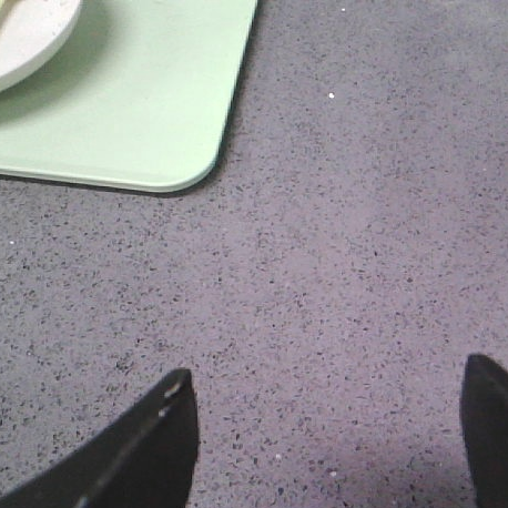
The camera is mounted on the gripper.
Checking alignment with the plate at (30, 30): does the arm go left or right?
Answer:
Going by the photo, left.
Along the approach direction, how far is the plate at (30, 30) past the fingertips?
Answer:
About 13.1 in.
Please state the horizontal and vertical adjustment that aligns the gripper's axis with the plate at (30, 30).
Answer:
Go 8.6 in to the left and 3.2 in up.
